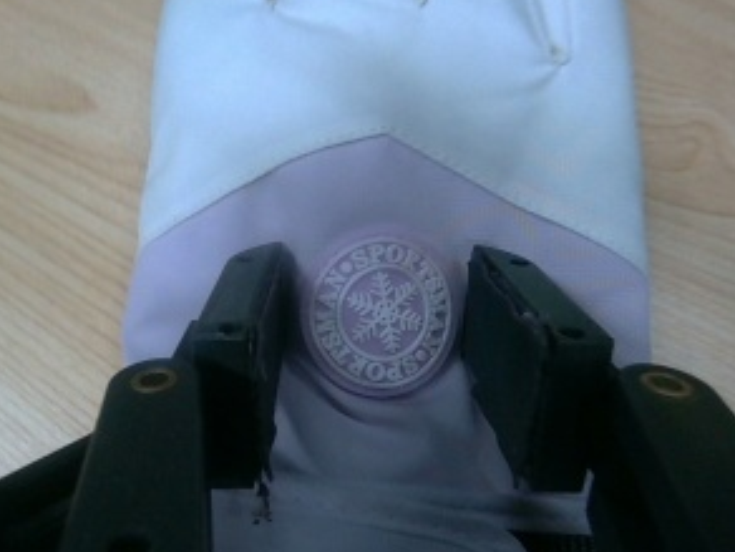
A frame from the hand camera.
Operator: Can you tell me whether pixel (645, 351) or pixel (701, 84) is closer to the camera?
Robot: pixel (645, 351)
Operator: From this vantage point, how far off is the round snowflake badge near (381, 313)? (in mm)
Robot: 95
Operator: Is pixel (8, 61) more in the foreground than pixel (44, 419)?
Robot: No
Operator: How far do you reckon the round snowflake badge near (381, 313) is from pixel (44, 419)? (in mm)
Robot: 84
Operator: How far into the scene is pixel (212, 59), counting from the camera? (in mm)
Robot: 107
